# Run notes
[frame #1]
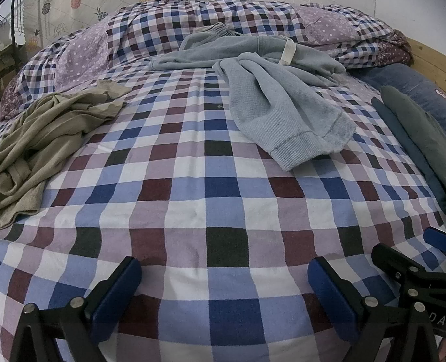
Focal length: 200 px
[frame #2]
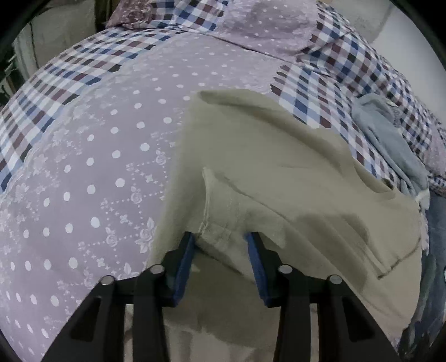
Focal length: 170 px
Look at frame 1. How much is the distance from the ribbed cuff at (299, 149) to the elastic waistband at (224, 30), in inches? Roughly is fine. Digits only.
22
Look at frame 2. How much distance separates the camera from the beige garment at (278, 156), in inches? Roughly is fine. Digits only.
7
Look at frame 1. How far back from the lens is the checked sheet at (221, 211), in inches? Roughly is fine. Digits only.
5
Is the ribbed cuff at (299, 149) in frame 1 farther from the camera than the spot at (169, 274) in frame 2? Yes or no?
Yes
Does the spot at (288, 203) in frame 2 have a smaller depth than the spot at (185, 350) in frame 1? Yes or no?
No
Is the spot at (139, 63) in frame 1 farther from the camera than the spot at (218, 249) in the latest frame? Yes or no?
Yes
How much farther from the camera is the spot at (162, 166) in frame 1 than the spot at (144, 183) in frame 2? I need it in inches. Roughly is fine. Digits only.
1
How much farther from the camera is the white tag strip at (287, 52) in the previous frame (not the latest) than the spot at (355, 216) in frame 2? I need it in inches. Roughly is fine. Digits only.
8
